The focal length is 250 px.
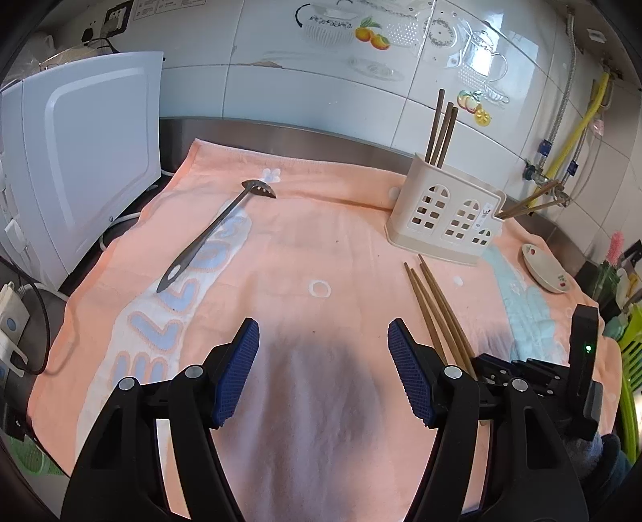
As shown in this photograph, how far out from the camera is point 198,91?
339mm

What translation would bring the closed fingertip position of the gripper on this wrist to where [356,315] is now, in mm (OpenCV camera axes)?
(36, 25, 132)

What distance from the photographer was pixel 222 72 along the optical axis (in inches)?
12.66

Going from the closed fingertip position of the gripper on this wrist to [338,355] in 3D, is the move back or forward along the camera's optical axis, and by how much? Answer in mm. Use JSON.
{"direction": "forward", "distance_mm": 89}

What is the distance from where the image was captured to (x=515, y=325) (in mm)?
304

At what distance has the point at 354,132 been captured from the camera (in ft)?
1.37

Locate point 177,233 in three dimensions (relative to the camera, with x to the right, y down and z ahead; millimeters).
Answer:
(-184, -33, 270)

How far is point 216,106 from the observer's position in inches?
14.36

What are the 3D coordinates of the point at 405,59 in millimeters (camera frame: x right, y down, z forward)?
(147, -357, 316)

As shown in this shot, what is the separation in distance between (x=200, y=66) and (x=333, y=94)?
25.9 centimetres

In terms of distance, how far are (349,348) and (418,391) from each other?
0.16m

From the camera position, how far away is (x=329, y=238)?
1.163 ft

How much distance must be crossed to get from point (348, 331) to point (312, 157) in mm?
319

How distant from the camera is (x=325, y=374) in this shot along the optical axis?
7.95 inches

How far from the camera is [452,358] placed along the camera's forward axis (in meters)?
0.24

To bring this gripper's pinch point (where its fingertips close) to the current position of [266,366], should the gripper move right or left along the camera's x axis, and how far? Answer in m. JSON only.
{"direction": "left", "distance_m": 0.049}

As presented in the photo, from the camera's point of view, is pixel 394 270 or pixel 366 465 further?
pixel 394 270

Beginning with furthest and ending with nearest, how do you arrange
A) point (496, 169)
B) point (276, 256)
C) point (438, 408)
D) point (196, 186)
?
point (496, 169) > point (196, 186) > point (276, 256) > point (438, 408)

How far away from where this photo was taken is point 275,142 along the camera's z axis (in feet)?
1.32

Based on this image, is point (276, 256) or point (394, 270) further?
point (394, 270)

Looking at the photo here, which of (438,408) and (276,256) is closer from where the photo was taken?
(438,408)

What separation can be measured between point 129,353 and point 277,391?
142 mm

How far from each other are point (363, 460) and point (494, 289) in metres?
0.37

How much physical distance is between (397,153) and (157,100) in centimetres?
43.9

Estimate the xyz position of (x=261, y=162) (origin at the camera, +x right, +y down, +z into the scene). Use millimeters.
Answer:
(-113, -176, 415)

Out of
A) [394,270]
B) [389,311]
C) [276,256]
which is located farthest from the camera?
[394,270]

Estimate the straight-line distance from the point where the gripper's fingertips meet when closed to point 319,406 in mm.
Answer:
99
